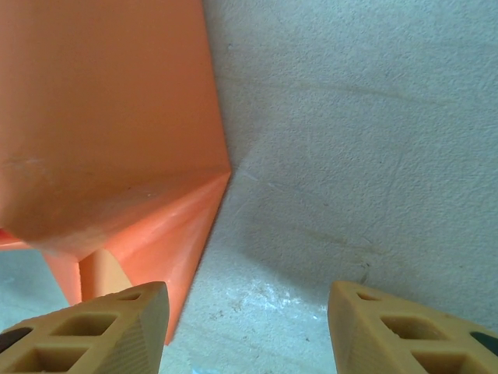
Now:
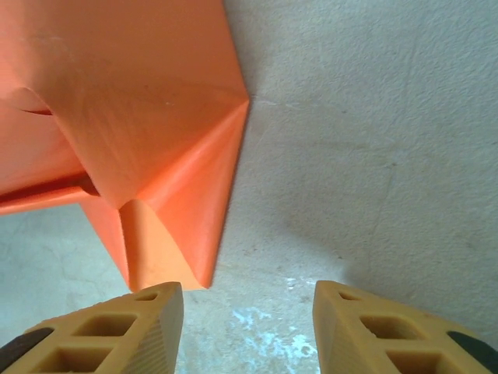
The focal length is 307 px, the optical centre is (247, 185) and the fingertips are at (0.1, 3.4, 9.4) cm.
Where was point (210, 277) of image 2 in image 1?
[171, 333]
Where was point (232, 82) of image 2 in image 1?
[214, 157]
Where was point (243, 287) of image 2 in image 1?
[206, 348]
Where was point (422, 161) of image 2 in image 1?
[394, 268]
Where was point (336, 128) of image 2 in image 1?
[316, 218]
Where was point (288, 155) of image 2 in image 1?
[265, 232]
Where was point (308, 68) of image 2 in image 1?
[294, 153]
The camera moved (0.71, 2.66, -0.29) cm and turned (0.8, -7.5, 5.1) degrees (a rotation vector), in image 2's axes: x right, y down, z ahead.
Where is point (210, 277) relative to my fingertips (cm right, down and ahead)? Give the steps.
Same point in image 1: (171, 333)
Lens distortion: small
With the camera's turn undone = (171, 333) rotated by (-0.8, 7.5, -5.1) degrees = (225, 340)
Shift in y = 340 - 277 = 63 px
Pixels from centre = 340 - 185 = 155 px
Depth = (focal length × move down - pixels from centre × move ahead) / shift = (307 × 2.66 - 155 × (-0.29)) / 63 = (816.62 - (-44.95)) / 63 = 861.57 / 63 = 13.7 cm
Right of the camera = (x - centre x) × depth / focal length = (210 - 247) × 13.7 / 307 = -1.7 cm
Down from the camera = (y - centre y) × depth / focal length = (277 - 185) × 13.7 / 307 = 4.1 cm
From the fingertips = (right, down, depth) - fingertips = (-1.7, 4.1, 13.7) - (0.1, 3.4, 9.4) = (-1.8, 0.7, 4.3) cm
Between the fingers? no
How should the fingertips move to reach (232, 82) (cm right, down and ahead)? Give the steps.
Same point in image 1: (214, 157)
Lens distortion: small
With the camera's turn undone = (214, 157) rotated by (-0.8, 7.5, -5.1) degrees = (252, 163)
Shift in y = 163 - 82 = 81 px
Pixels from centre = 163 - 185 = -22 px
Depth = (focal length × move down - pixels from centre × move ahead) / shift = (307 × 2.66 - (-22) × (-0.29)) / 81 = (816.62 - 6.38) / 81 = 810.24 / 81 = 10.0 cm
Right of the camera = (x - centre x) × depth / focal length = (232 - 247) × 10.0 / 307 = -0.5 cm
Down from the camera = (y - centre y) × depth / focal length = (82 - 185) × 10.0 / 307 = -3.4 cm
From the fingertips = (right, down, depth) - fingertips = (-0.5, -3.4, 10.0) - (0.1, 3.4, 9.4) = (-0.6, -6.8, 0.6) cm
Between the fingers? no
